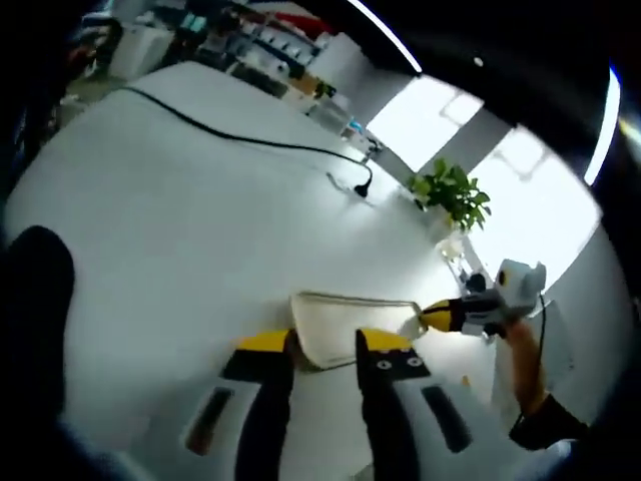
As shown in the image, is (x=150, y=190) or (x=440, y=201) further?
(x=440, y=201)

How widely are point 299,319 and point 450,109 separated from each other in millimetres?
3750

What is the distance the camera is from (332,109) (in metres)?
2.278

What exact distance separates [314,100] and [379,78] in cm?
266.1

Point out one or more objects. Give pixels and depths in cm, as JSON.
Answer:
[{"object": "green plant", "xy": [453, 193], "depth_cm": 85.8}]

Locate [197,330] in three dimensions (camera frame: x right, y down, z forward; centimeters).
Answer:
(-7.2, 5.1, 9.2)

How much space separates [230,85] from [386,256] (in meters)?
0.637

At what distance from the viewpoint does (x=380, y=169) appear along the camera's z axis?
1097 mm

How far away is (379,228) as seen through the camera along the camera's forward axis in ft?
1.343

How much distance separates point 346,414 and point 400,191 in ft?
3.514

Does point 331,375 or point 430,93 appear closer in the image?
point 331,375

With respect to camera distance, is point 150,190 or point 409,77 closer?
point 150,190

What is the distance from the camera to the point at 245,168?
0.757 ft

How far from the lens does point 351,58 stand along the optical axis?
3419 mm

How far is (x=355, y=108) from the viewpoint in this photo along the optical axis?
13.179 feet

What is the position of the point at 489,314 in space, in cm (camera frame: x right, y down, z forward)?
(22.7, 10.6, 21.4)

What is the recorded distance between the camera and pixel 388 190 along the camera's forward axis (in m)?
0.807

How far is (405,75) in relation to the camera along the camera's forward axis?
10.481 ft
